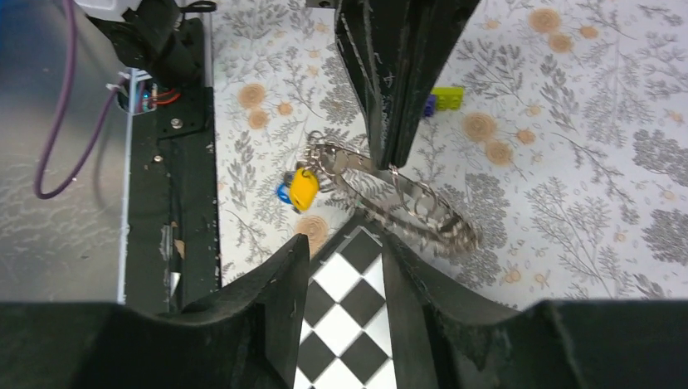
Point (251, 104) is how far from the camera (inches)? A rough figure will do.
The camera is 19 inches from point (251, 104).
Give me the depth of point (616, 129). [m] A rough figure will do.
Roughly 0.41 meters from the viewpoint.
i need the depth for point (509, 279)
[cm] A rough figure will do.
I'd say 37 centimeters.
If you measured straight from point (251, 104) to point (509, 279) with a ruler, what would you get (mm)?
That's roughly 388 millimeters.
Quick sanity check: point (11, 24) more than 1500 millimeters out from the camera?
no
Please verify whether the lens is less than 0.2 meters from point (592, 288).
no
